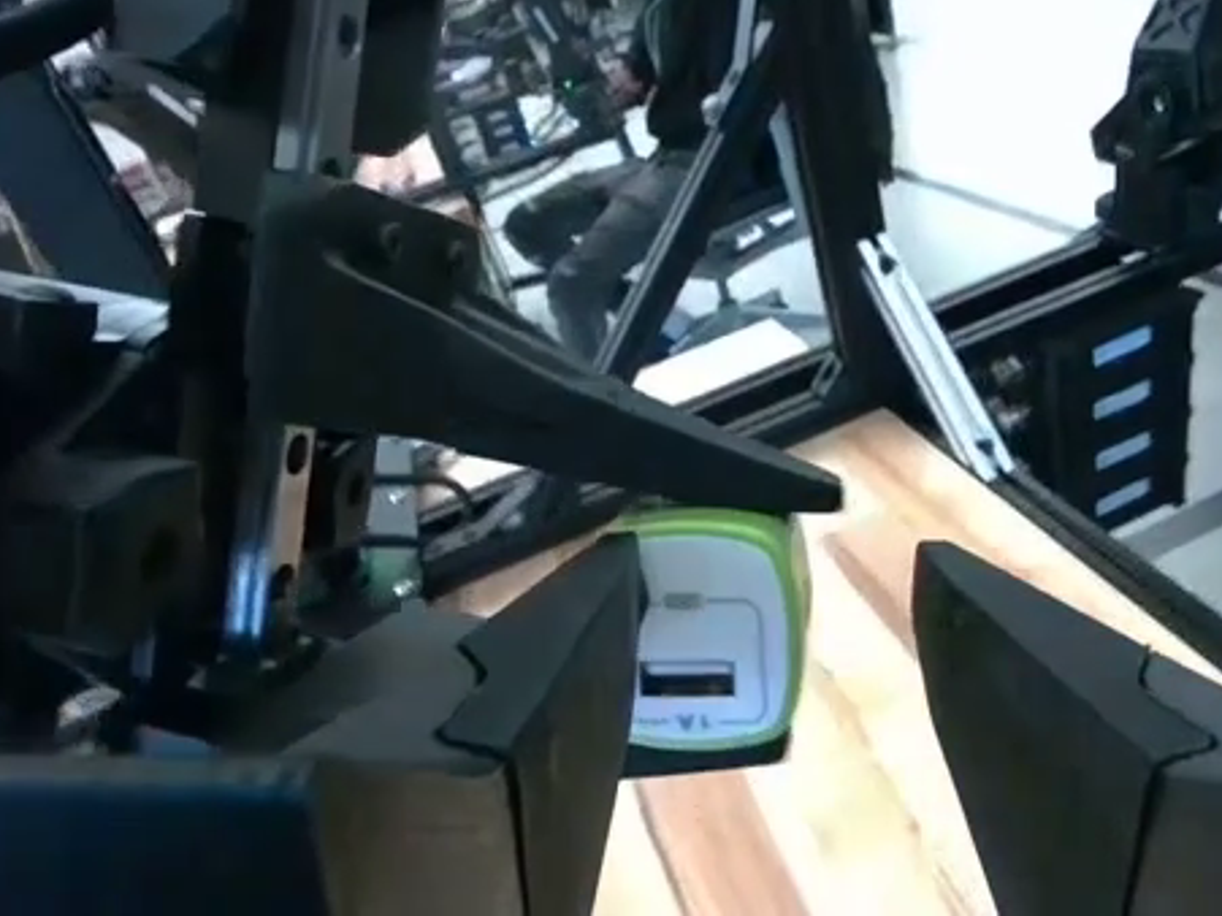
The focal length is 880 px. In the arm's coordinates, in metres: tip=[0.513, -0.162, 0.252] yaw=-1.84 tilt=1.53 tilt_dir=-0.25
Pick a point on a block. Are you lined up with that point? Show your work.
Block: pixel (711, 630)
Where the gripper would land if it went straight down: (790, 587)
Gap right in the image ≈ -0.011 m
Gap up in the image ≈ -0.005 m
Image right, in the arm's axes = (cos(yaw), sin(yaw)) = (cos(-1.84), sin(-1.84)) = (-0.266, -0.964)
Image up, in the arm's axes = (-sin(yaw), cos(yaw)) = (0.964, -0.266)
Move = gap right × image right + gap up × image up = -0.011 × (-0.266, -0.964) + (-0.005) × (0.964, -0.266) = (-0.002, 0.012) m
Target = tip + move = (0.513, -0.162) + (-0.002, 0.012) = (0.511, -0.150) m
Length of the move = √((-0.002)² + 0.012²) = 0.012 m
Lined up (within 0.02 m)? 0.012 < 0.02, so yes
